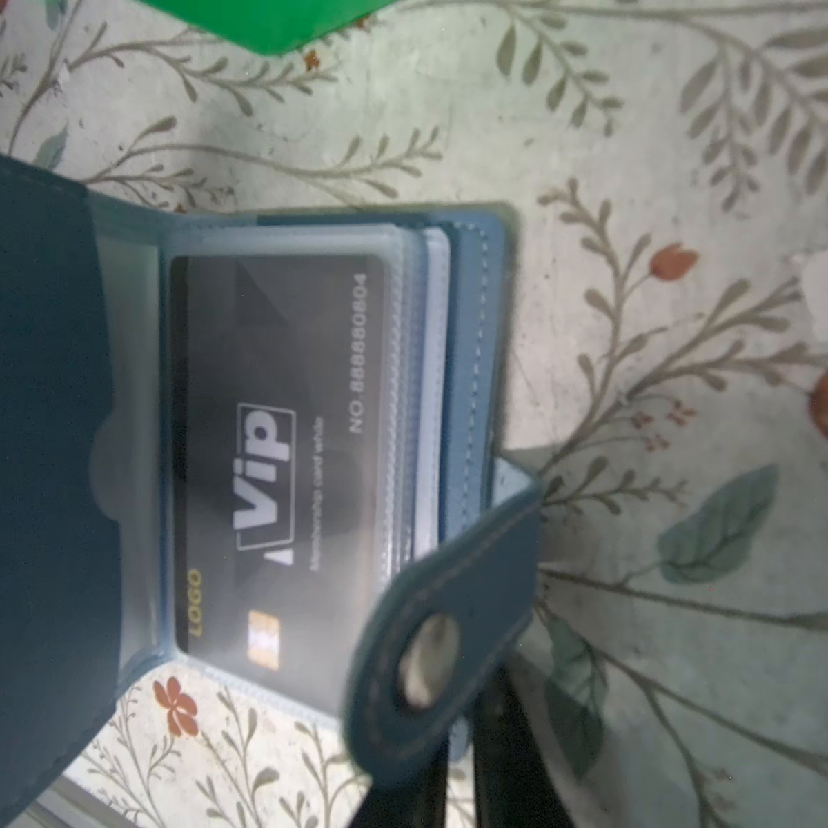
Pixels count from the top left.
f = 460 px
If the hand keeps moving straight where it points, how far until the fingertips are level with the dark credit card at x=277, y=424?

Looks like 2.1 cm.

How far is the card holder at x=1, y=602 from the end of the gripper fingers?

8.2 cm, roughly.

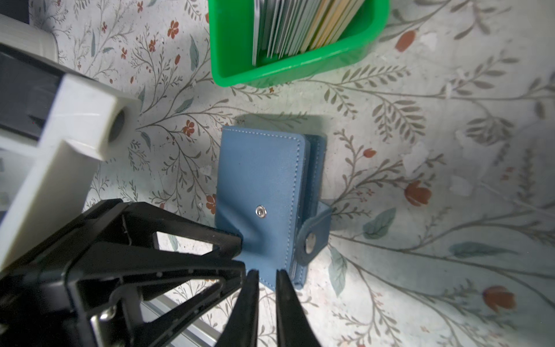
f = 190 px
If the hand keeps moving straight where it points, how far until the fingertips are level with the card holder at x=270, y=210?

Looks like 4.4 cm.

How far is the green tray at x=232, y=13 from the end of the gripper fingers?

15.4 cm, roughly.

